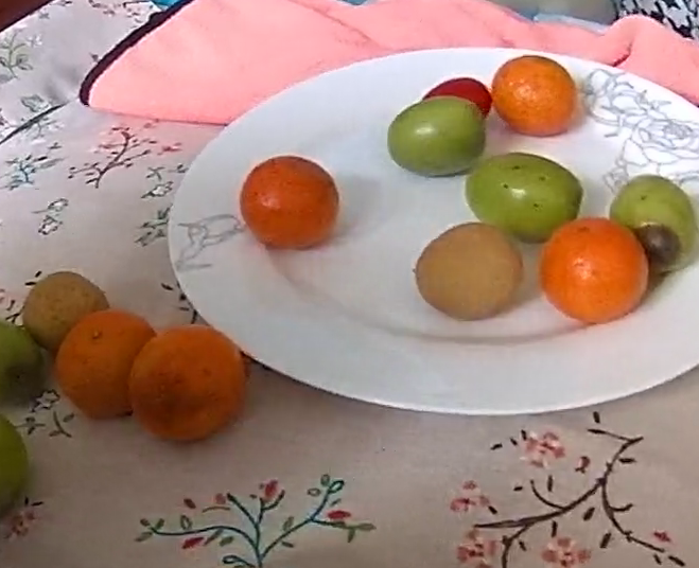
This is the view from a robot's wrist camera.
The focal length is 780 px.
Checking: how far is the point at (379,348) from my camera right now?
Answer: The depth of the point at (379,348) is 213 millimeters.
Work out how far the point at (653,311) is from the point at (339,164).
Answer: The distance of the point at (653,311) from the point at (339,164) is about 133 millimeters.
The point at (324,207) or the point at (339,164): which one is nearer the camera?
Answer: Of the point at (324,207) and the point at (339,164), the shallower in depth is the point at (324,207).
